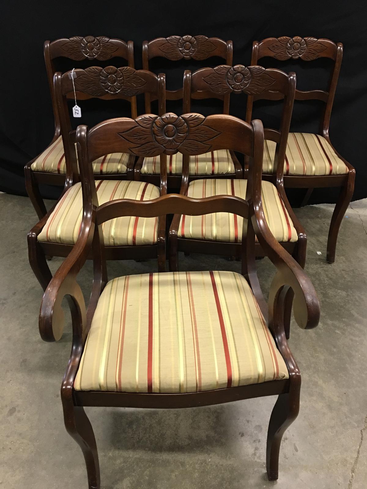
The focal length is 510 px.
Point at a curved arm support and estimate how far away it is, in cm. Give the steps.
Pixel: (279, 254)
Edges: (251, 123), (304, 329)
Span in the image = √((304 - 251)² + (329 - 123)²) = 213 px
True span ≈ 49.9 cm
Distance from the camera = focal length × true span / span in the image = 510 × 49.9 / 213 = 119.5 cm
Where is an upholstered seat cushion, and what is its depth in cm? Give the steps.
Pixel: (178, 336)
Edges: (87, 340), (269, 331)
Span in the image = √((269 - 87)² + (340 - 331)²) = 182 px
True span ≈ 43.9 cm
Distance from the camera = focal length × true span / span in the image = 510 × 43.9 / 182 = 123.0 cm
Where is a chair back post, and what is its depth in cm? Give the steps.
Pixel: (92, 217)
Edges: (83, 126), (88, 330)
Span in the image = √((88 - 83)² + (330 - 126)²) = 204 px
True span ≈ 51.9 cm
Distance from the camera = focal length × true span / span in the image = 510 × 51.9 / 204 = 129.8 cm
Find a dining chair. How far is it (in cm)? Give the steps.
Pixel: (273, 197)
Edges: (244, 66), (287, 336)
Span in the image = √((287 - 244)² + (336 - 66)²) = 273 px
True span ≈ 91.4 cm
Distance from the camera = focal length × true span / span in the image = 510 × 91.4 / 273 = 170.7 cm
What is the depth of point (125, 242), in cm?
157.7
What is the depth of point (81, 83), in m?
1.731
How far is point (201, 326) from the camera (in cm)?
124.9
